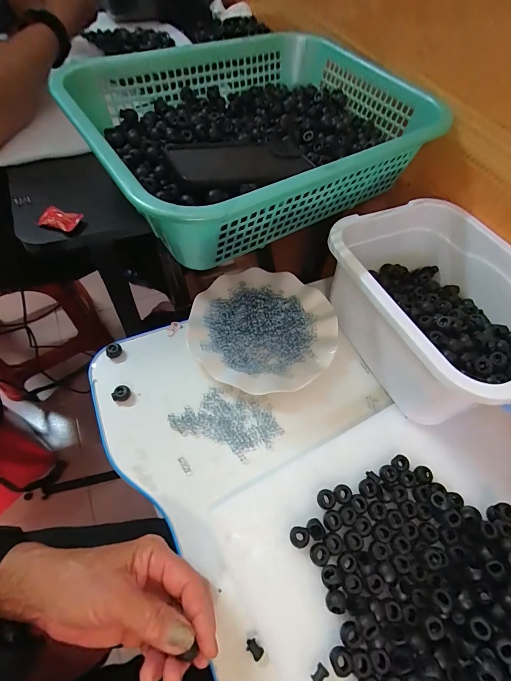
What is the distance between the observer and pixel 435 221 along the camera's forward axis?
16.90 inches

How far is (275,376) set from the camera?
397mm

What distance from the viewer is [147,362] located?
0.410 meters

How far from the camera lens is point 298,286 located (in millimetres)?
469

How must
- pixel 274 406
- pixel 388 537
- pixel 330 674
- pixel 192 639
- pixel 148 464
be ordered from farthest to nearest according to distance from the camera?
pixel 274 406
pixel 148 464
pixel 388 537
pixel 330 674
pixel 192 639

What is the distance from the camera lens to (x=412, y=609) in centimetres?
28.1

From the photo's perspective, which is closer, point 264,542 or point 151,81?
point 264,542

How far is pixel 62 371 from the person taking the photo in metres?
1.059

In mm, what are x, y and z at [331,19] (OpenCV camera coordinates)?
(195, -828, 873)

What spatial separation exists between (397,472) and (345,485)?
5.7 cm

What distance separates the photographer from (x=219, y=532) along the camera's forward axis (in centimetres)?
31.5

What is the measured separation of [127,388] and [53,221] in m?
0.200

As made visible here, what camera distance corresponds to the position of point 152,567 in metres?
0.262

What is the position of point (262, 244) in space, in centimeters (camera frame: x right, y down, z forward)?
(0.8, -10.7, 37.8)

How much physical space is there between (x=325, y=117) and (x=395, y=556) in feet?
1.652

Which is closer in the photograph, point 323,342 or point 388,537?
point 388,537

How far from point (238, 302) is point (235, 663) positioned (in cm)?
35.5

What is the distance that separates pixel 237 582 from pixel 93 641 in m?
0.116

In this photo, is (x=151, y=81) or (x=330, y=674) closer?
(x=330, y=674)

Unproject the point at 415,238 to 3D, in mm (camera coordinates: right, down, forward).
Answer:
(211, -135, 447)

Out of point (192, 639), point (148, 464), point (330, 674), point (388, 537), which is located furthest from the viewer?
point (148, 464)

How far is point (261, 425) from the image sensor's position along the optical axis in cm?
37.6
